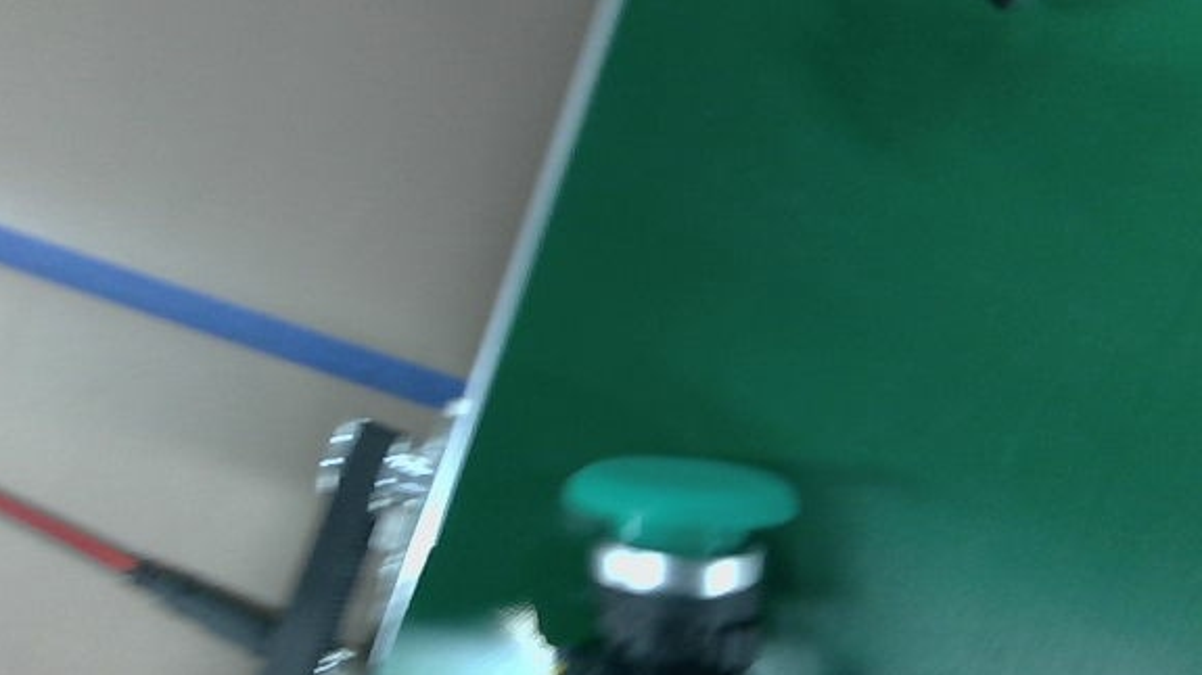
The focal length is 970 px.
Let me know the length of the green button near x=661, y=502. I need it in centimetres. Round it. Return JSON.
=> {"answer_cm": 4}
In this picture, how far from the camera is the green button near x=661, y=502 (centimetres)? Round it. Return JSON.
=> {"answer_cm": 17}
